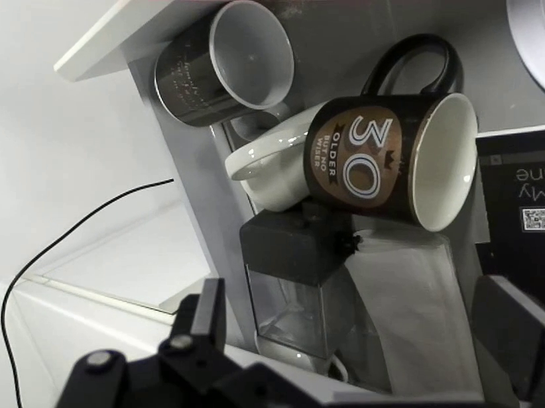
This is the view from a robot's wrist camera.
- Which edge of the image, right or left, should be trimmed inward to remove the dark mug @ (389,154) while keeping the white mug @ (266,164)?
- Right.
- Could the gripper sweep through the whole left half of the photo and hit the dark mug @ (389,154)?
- No.
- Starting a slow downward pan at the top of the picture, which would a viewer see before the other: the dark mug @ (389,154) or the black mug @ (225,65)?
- The black mug.
